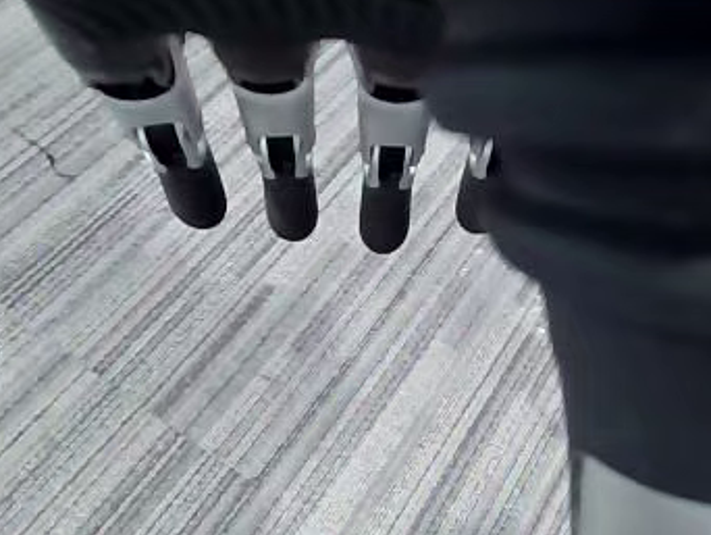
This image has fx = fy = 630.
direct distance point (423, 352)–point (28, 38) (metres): 0.548
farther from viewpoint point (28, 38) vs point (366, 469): point (28, 38)
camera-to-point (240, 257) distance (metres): 0.663
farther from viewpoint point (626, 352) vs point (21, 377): point (21, 377)
